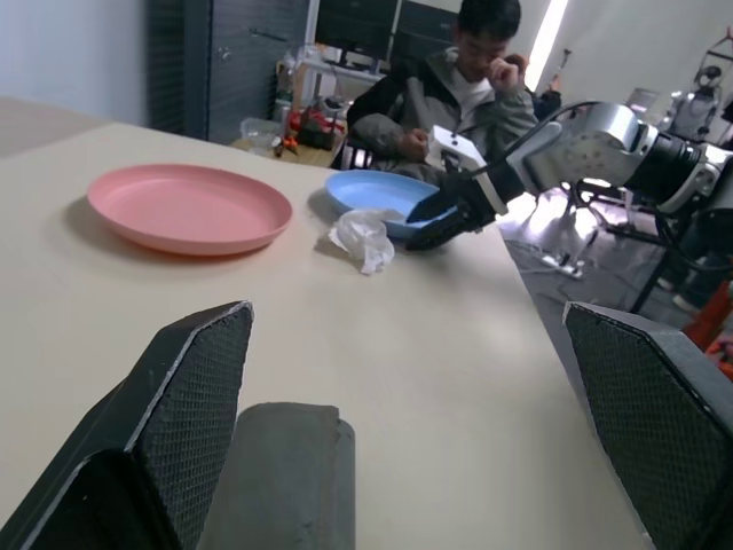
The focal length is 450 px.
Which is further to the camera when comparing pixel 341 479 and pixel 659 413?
pixel 341 479

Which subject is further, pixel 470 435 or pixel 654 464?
pixel 470 435

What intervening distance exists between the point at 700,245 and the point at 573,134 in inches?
6.18

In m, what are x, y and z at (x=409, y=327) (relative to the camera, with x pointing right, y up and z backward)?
(0.034, -0.043, -0.382)

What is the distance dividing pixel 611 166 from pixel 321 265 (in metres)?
0.290

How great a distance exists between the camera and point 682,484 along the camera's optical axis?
0.212 ft

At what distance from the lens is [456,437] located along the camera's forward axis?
284 mm

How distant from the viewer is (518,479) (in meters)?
0.266

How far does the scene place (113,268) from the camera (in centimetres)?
36.4

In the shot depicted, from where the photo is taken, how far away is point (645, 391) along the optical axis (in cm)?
7.4

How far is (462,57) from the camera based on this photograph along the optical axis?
1.283 m

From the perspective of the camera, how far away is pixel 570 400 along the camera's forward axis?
33.9 centimetres

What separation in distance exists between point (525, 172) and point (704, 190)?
157 millimetres

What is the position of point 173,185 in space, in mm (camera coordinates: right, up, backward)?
(-229, 107, -521)

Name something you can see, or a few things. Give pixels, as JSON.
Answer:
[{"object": "seated person", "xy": [458, 80]}]

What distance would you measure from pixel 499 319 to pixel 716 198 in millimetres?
216

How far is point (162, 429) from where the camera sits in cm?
6.2

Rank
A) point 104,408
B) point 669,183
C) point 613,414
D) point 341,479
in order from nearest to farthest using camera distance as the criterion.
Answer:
point 104,408 < point 613,414 < point 341,479 < point 669,183
